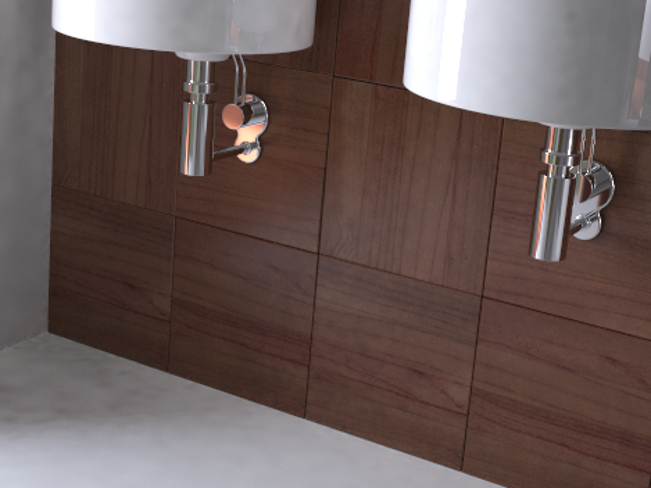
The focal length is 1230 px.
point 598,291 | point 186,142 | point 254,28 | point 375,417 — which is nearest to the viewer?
point 254,28

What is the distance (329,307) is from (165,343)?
392 mm

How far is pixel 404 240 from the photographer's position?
2074mm

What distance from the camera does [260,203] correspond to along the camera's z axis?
2211mm

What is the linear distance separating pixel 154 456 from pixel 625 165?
91 cm

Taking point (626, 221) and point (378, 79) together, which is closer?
point (626, 221)

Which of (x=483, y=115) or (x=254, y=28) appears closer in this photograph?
(x=254, y=28)

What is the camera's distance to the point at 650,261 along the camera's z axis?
6.10 feet

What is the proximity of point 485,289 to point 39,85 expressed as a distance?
97cm

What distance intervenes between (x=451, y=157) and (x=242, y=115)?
38 centimetres

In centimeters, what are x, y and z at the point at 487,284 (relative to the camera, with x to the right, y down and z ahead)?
(27, 7, 201)

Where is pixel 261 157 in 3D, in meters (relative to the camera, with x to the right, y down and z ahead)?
(-0.11, -0.15, 2.19)

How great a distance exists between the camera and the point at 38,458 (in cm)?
205

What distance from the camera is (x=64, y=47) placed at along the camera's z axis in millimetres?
2376

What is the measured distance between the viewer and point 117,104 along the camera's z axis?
2.34 m

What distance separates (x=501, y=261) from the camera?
6.53ft

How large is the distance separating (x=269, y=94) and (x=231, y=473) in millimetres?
649

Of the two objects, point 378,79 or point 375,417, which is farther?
point 375,417

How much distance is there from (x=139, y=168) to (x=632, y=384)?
3.28 ft

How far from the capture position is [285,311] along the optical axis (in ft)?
7.33

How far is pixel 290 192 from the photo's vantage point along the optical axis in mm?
2171

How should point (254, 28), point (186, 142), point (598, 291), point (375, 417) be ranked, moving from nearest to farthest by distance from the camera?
1. point (254, 28)
2. point (598, 291)
3. point (186, 142)
4. point (375, 417)

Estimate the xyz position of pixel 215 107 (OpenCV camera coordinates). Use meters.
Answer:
(-0.18, -0.23, 2.04)
